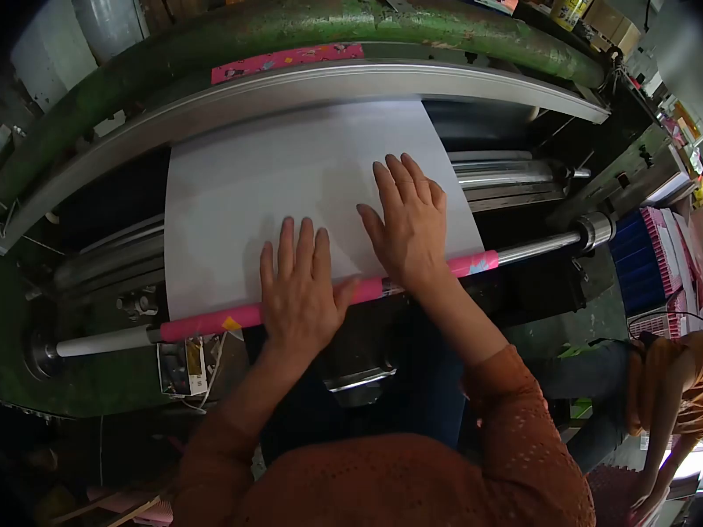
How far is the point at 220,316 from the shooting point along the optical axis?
1.008ft

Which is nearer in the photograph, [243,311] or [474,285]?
[243,311]

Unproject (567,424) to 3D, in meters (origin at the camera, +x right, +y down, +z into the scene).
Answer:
(0.905, 0.680, 0.702)

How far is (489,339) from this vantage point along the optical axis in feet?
0.90

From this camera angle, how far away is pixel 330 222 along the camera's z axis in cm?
35.8

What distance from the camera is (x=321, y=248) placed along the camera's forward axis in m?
0.30

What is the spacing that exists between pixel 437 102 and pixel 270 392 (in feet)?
2.03

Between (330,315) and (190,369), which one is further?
(190,369)

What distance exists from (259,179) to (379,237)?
0.20 m

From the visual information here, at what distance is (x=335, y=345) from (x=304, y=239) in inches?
26.09

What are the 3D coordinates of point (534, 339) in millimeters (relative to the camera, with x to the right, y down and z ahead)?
(952, 396, 1131)

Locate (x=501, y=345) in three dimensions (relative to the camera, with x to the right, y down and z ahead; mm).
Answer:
(181, 99, 279)

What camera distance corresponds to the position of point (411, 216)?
26.5cm

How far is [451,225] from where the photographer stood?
37.6 cm

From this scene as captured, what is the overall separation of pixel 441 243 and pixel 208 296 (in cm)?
29.6

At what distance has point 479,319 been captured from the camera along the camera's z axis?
0.922 feet

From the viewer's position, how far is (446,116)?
502mm

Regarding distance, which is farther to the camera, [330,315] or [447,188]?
[447,188]

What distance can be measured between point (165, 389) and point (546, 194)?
4.005ft

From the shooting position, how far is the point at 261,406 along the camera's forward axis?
0.910 ft

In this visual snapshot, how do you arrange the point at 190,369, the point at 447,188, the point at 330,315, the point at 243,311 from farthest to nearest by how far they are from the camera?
the point at 190,369 > the point at 447,188 > the point at 243,311 > the point at 330,315

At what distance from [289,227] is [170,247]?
0.20 metres

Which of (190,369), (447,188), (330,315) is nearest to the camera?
(330,315)
